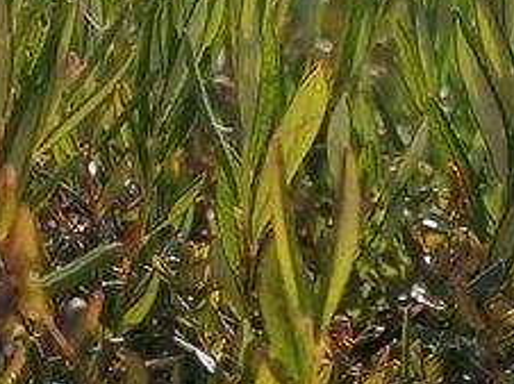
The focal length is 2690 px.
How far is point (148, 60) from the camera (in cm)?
51.3
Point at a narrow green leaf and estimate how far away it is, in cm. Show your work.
Pixel: (340, 241)
Opposite edges: (324, 332), (353, 151)
Span in pixels = √((353 - 324)² + (332 - 151)²) = 183 px
True span ≈ 2.7 cm
Distance = focal length × true span / span in pixels = 2690 × 2.7 / 183 = 39.7 cm
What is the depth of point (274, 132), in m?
0.46
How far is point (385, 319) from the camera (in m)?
0.51
